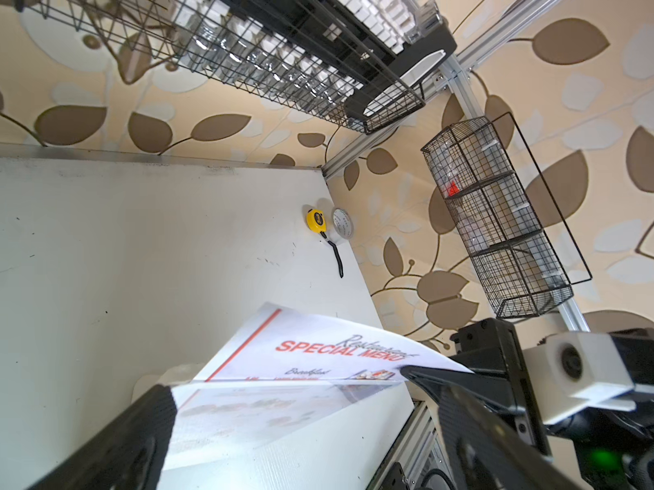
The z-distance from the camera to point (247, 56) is 8.1 inches.
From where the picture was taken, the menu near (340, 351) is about 6.7 inches away.
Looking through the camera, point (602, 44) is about 21.1 inches away.
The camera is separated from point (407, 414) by 29.7 inches.
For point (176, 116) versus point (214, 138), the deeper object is point (214, 138).
